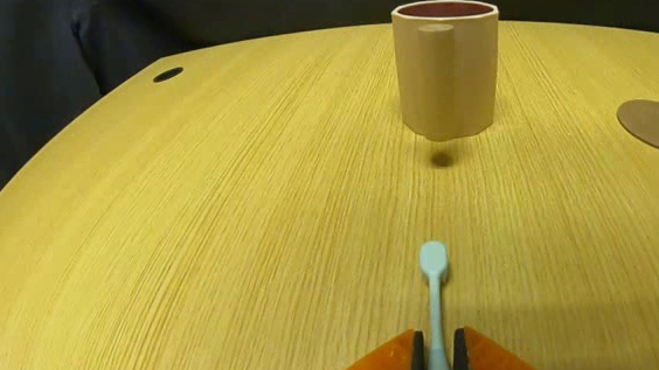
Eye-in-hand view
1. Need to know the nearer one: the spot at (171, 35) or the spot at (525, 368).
The spot at (525, 368) sits closer.
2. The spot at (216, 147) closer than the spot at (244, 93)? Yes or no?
Yes
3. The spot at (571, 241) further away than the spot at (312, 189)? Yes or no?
No
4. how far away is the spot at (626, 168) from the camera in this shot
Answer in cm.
Roughly 18.4 cm from the viewpoint.
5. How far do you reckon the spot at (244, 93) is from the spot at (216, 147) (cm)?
My estimate is 10.8 cm.
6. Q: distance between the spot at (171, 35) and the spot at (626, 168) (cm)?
I get 72.8 cm.
